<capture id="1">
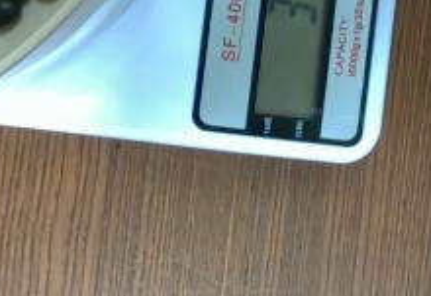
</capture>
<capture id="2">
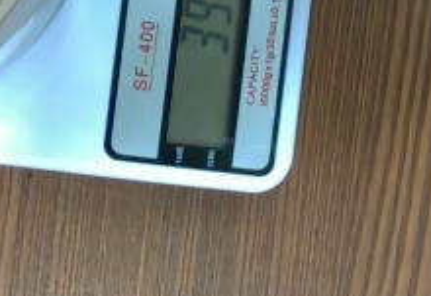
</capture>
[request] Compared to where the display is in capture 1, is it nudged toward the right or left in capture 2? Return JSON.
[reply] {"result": "left"}
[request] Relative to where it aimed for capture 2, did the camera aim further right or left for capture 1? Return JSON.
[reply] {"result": "left"}
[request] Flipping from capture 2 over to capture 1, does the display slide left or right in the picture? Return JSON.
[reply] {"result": "right"}
